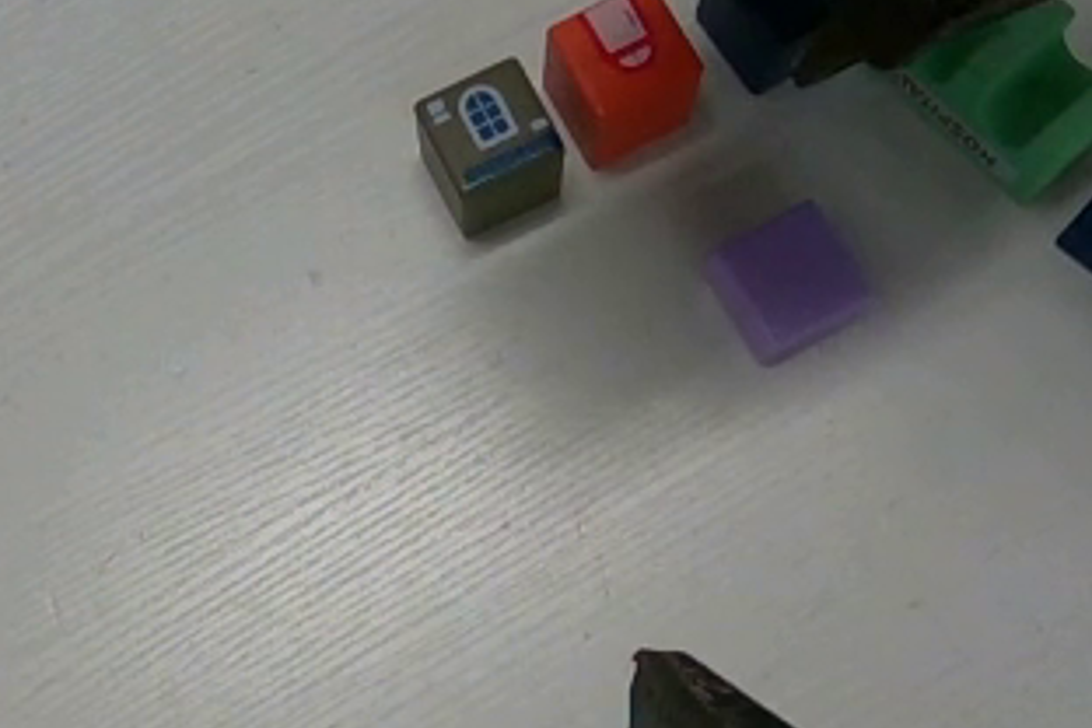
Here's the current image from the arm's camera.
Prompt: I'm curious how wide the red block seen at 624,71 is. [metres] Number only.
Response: 0.036

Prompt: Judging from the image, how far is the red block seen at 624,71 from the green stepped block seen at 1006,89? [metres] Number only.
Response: 0.094

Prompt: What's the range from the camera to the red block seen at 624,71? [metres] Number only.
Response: 0.342

